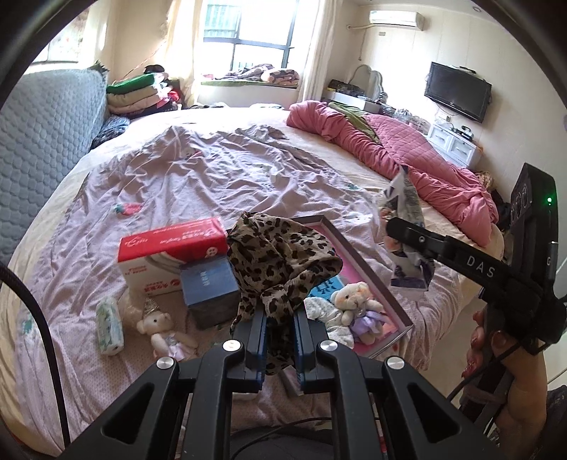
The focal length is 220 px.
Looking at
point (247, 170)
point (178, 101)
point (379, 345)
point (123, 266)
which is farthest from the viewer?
point (178, 101)

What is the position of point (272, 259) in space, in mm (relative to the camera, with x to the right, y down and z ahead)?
(-5, 7, 116)

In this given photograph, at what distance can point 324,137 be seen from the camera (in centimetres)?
105.3

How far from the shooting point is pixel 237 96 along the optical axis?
2367mm

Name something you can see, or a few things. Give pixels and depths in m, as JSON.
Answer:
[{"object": "leopard-print chiffon scarf", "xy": [280, 258], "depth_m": 0.116}, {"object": "red-and-white tissue box", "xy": [167, 255], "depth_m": 0.282}, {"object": "lilac bedsheet", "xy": [198, 177], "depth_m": 0.577}, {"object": "lilac dress", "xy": [367, 323], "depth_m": 0.282}, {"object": "blue-grey cardboard box", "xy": [211, 287], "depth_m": 0.274}, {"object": "pale crumpled cloth", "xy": [324, 313], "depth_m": 0.311}]

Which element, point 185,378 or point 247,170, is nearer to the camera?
point 185,378

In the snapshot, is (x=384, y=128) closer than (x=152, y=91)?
Yes

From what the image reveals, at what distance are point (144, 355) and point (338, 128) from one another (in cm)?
118.6

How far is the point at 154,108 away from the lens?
1.295 meters

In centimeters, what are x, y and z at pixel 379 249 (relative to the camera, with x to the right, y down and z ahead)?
(22.2, 0.6, 45.7)

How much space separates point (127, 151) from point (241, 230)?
2.551 feet

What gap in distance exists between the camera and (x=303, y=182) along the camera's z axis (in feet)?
2.075

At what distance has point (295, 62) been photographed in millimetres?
2420

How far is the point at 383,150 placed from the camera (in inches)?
34.47

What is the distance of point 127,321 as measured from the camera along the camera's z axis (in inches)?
9.36

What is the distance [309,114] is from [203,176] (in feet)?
2.667

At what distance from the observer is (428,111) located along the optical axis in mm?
1716

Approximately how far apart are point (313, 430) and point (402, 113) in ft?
9.835
